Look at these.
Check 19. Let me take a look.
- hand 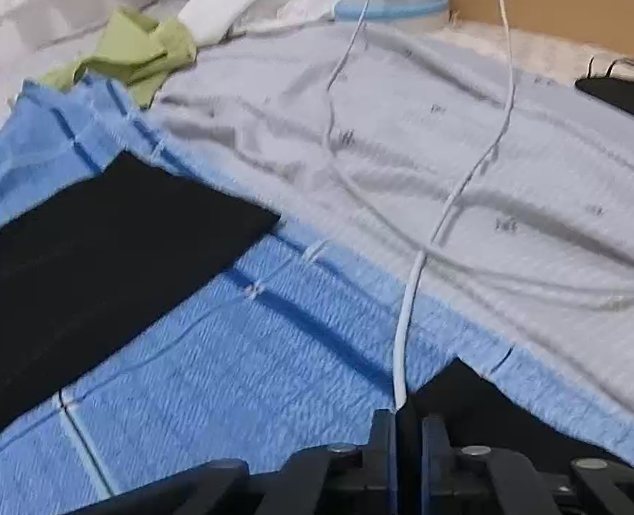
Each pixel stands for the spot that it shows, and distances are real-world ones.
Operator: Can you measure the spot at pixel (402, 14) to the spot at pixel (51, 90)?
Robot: approximately 0.416 m
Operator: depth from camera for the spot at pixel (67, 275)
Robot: approximately 0.292 m
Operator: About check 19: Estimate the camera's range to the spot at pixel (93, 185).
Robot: approximately 0.384 m
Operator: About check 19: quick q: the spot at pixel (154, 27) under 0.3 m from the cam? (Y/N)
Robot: N
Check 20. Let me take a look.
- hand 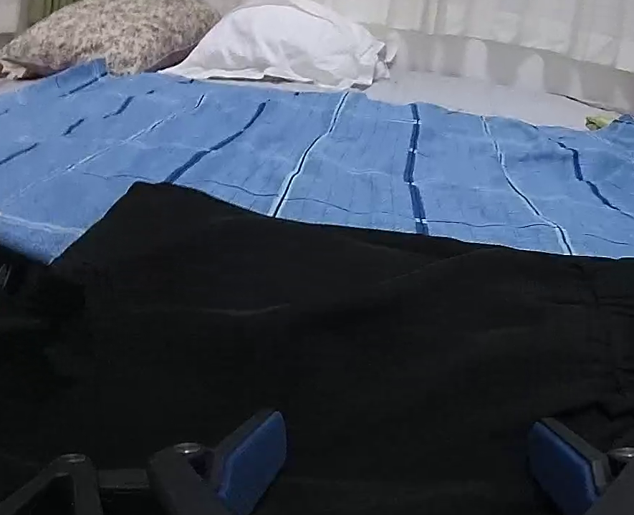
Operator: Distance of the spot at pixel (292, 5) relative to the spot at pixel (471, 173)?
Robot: approximately 0.894 m
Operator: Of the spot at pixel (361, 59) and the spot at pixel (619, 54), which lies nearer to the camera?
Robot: the spot at pixel (361, 59)
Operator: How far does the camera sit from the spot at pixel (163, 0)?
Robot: approximately 1.373 m
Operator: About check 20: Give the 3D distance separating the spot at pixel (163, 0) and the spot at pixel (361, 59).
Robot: approximately 0.630 m
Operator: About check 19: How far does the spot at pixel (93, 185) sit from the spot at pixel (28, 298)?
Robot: approximately 0.127 m
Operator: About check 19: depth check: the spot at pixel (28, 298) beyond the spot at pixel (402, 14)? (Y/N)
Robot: N
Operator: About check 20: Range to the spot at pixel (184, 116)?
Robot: approximately 0.656 m
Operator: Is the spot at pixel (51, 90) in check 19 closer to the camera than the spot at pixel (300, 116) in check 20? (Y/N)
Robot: Y
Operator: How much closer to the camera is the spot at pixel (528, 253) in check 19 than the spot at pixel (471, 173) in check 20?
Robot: 0.299 m
